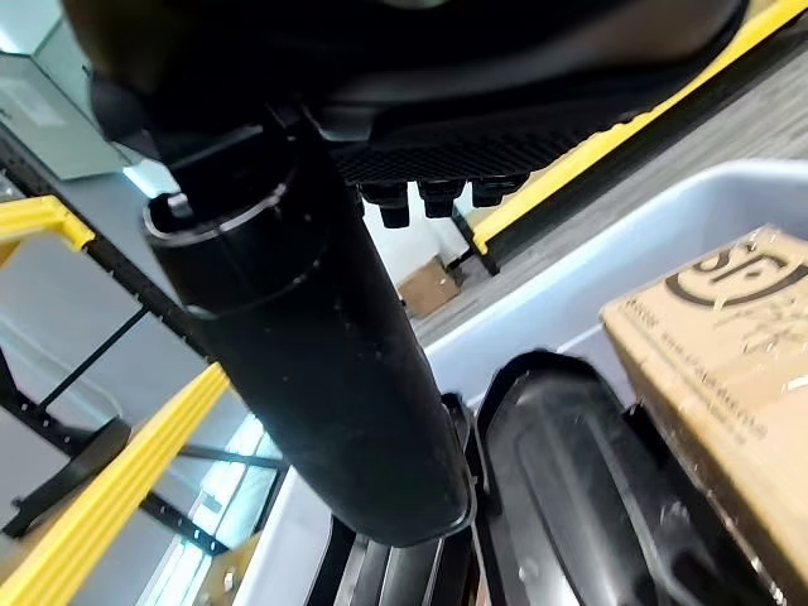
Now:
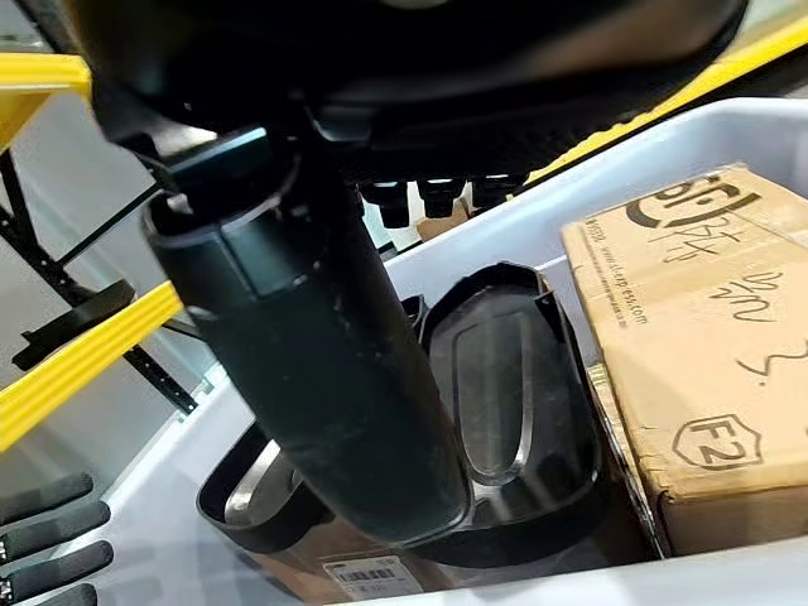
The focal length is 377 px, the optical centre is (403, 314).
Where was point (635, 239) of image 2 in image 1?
[696, 323]
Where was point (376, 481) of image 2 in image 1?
on the gripper
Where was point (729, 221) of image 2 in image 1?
[793, 299]
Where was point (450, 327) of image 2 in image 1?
[503, 428]
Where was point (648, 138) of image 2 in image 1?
[658, 208]
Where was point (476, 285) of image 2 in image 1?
[515, 373]
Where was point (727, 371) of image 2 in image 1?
out of view
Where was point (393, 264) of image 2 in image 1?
hidden
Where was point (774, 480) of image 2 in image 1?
out of view
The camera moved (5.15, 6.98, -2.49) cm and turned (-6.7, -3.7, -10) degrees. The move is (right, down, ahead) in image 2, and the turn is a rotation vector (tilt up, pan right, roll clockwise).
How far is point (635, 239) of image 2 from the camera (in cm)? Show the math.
In image 1: (696, 323)
Lens distortion: small
Corrected for the turn = (696, 323) rotated by (6.7, 3.7, 10) degrees = (733, 334)
Shift in x = 733 - 635 = 98 px
Pixels from centre = 733 - 403 = 330 px
Depth = (focal length * move right - pixels from centre * move ahead) / shift = (377 * 5.15 - 330 * (-2.49)) / 98 = (1941.55 - (-821.7)) / 98 = 2763.25 / 98 = 28.2 cm
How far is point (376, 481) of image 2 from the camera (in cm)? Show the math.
In image 1: it moves with the camera, so can't triangulate
Estimated depth ~ 7.4 cm
